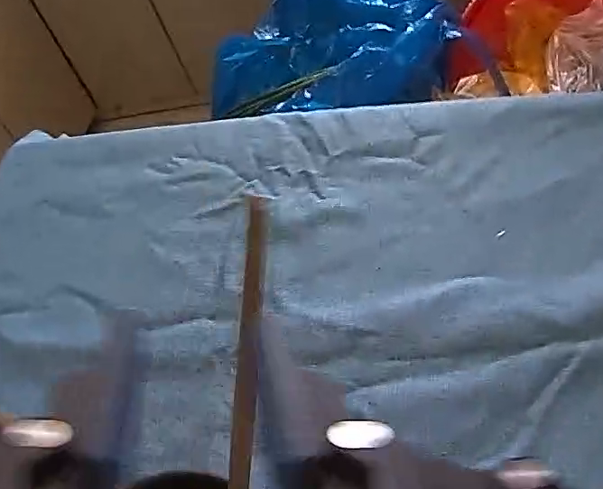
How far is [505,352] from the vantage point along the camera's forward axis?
306 millimetres

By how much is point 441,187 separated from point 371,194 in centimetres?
5.1

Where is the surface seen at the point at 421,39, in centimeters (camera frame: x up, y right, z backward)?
(22.4, 14.1, -58.4)

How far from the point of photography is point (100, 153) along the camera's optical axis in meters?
0.490

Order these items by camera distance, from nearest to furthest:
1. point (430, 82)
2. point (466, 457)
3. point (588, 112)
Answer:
1. point (466, 457)
2. point (588, 112)
3. point (430, 82)

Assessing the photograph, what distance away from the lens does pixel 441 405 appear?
29.8 centimetres

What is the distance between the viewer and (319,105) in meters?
0.597

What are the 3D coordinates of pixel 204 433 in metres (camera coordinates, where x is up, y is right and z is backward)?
(-0.114, -0.054, -0.316)

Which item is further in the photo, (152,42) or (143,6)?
(152,42)

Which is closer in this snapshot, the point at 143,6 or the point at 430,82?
the point at 430,82

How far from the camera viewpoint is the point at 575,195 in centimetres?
35.5

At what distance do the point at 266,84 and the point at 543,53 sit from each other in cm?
39.7

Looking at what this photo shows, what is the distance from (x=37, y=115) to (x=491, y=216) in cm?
140.1

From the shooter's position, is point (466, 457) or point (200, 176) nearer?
point (466, 457)

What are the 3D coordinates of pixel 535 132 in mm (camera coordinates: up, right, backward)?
(80, 182, -393)

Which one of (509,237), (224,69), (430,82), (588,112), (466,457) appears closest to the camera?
(466,457)

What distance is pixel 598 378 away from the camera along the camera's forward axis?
282mm

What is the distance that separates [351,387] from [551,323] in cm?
12.5

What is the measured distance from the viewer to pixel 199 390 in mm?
334

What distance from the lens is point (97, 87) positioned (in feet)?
5.328

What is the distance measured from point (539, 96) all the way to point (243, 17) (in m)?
1.120

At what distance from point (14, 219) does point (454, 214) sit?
0.379 m

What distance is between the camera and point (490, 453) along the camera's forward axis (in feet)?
0.905
